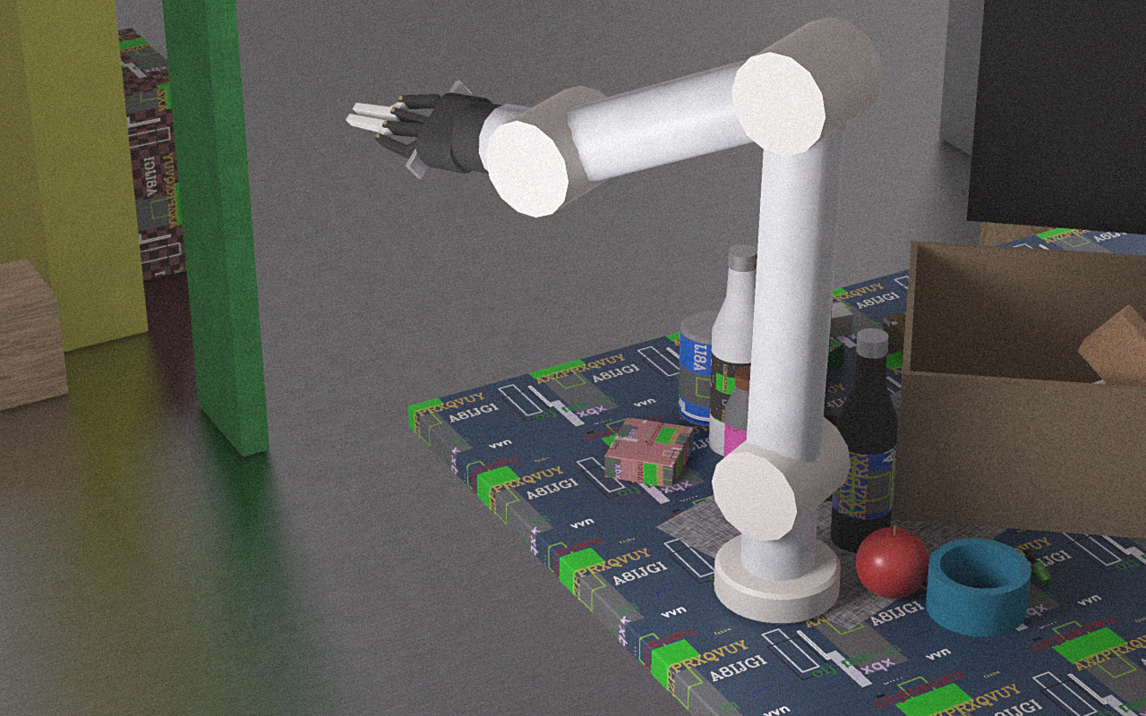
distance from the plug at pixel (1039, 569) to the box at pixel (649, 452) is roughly 0.43 metres
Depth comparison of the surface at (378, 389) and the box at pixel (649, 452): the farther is the surface at (378, 389).
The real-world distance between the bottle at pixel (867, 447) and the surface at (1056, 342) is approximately 0.41 metres.
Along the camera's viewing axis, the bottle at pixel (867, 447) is 2.37 metres out.
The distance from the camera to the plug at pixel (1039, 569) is 2.39 metres.
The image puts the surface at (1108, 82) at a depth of 2.80 metres.
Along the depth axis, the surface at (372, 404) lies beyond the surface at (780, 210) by 2.11 metres.
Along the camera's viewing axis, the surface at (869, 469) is 2.39 metres out.
